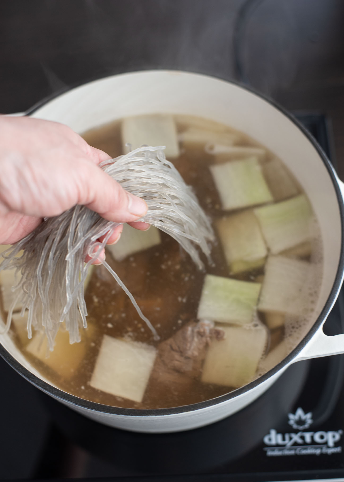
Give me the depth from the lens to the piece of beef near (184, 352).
It's about 40.3 cm away.
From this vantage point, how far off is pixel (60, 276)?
38.2 cm.
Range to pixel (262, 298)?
The depth is 42.3 cm.
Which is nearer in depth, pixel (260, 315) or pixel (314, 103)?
Pixel (260, 315) sits closer.
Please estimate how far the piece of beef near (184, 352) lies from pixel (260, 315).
Close to 6.2 cm.
